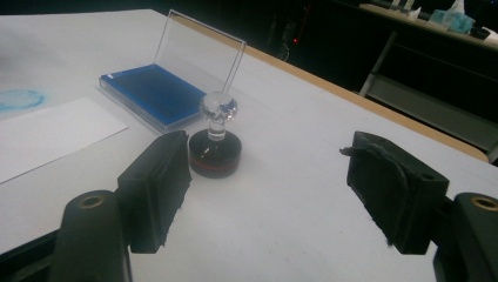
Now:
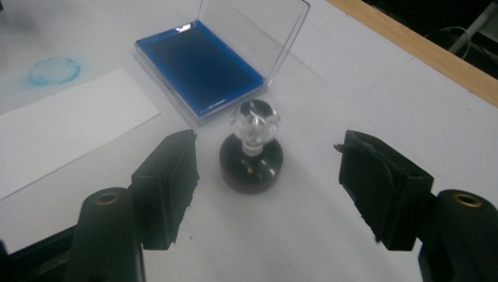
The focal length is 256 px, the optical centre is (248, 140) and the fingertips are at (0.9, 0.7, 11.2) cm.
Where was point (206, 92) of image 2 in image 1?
[169, 108]
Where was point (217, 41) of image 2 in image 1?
[174, 78]
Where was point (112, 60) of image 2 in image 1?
[76, 92]
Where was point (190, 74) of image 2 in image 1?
[154, 98]
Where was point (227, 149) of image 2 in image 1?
[195, 142]
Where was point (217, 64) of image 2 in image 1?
[176, 91]
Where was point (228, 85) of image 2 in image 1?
[188, 104]
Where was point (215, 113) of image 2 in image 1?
[179, 123]
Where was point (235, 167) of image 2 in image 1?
[204, 155]
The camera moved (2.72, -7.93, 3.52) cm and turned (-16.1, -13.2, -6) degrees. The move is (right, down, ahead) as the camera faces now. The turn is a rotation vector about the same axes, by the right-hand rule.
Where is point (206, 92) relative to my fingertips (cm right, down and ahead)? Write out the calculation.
Same point in image 1: (169, 108)
Lens distortion: small
With the camera's turn undone = (169, 108) rotated by (16.1, 13.2, 6) degrees = (235, 28)
Disparity in y = 28 - 92 = -64 px
Pixels from centre = 28 - 140 = -112 px
Depth = (focal length * move down - pixels from centre * move ahead) / disparity = (256 * (-7.93) - (-112) * 3.52) / (-64) = (-2030.08 - (-394.24)) / (-64) = -1635.84 / (-64) = 25.6 cm
Right of the camera = (x - centre x) * depth / focal length = (206 - 248) * 25.6 / 256 = -4.2 cm
Down from the camera = (y - centre y) * depth / focal length = (92 - 140) * 25.6 / 256 = -4.8 cm
Offset = (right, down, depth) - fingertips = (-4.2, -4.8, 25.6) - (0.9, 0.7, 11.2) = (-5.1, -5.5, 14.4) cm
Between the fingers? no
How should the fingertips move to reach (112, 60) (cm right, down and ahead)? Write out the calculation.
Same point in image 1: (76, 92)
Lens distortion: small
With the camera's turn undone = (76, 92) rotated by (16.1, 13.2, 6) degrees = (148, 7)
Disparity in y = 7 - 60 = -53 px
Pixels from centre = 7 - 140 = -133 px
Depth = (focal length * move down - pixels from centre * move ahead) / disparity = (256 * (-7.93) - (-133) * 3.52) / (-53) = (-2030.08 - (-468.16)) / (-53) = -1561.92 / (-53) = 29.5 cm
Right of the camera: about -15.9 cm
Down from the camera: about -9.3 cm
Offset = (right, down, depth) - fingertips = (-15.9, -9.3, 29.5) - (0.9, 0.7, 11.2) = (-16.8, -10.0, 18.3) cm
Between the fingers? no
